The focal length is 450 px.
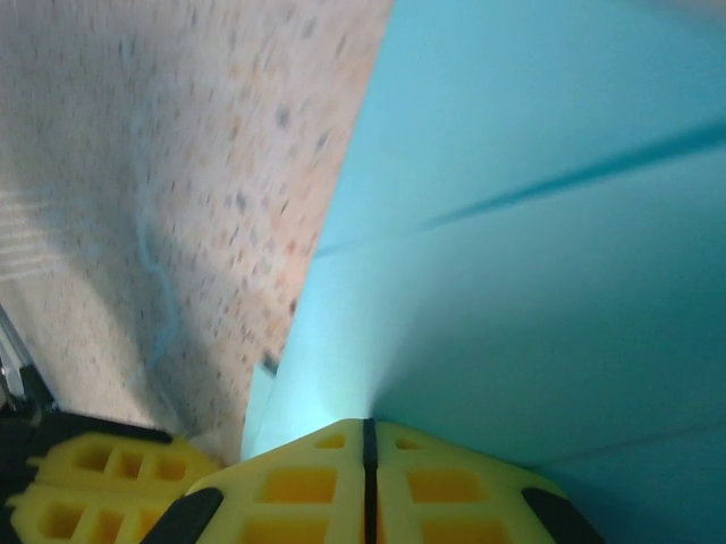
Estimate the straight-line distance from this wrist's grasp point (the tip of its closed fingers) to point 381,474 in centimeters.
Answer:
2.7

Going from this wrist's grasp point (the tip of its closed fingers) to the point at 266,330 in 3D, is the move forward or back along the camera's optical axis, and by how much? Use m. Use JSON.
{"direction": "forward", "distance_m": 0.022}

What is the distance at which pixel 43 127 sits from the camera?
0.708 feet

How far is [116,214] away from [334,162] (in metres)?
0.13

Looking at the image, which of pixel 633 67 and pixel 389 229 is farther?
pixel 389 229

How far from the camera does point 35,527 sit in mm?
114

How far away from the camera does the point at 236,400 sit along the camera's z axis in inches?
5.40

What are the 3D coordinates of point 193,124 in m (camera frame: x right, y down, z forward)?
(-0.045, -0.040, 0.117)

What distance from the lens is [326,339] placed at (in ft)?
0.32

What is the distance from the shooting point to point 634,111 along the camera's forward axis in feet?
0.16

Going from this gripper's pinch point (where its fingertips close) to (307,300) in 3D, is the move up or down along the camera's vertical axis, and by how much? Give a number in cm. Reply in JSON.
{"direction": "up", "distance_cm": 2.9}

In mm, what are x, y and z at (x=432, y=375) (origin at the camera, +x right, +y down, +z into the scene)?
(12, 18, 80)

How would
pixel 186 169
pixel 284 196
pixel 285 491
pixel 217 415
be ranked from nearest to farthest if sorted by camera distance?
1. pixel 285 491
2. pixel 284 196
3. pixel 186 169
4. pixel 217 415

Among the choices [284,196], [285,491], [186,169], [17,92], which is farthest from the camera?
[17,92]

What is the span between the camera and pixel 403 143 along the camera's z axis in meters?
0.07

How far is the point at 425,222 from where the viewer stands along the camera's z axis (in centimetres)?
7.3

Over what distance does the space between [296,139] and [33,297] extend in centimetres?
35.7

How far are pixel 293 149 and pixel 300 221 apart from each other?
0.60 inches

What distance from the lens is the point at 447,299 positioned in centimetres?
7.4

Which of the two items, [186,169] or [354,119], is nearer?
[354,119]

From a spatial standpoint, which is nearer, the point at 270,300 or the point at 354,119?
the point at 354,119

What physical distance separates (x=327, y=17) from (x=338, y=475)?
7.7 centimetres

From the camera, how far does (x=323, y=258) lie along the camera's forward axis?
9.3 cm

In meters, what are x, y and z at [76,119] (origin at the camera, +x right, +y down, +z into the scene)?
(-0.118, -0.065, 0.181)

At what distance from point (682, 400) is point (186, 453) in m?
0.15

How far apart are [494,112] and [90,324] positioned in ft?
0.82

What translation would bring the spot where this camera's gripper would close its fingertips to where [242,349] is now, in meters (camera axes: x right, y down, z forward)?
(-0.036, -0.014, 0.034)
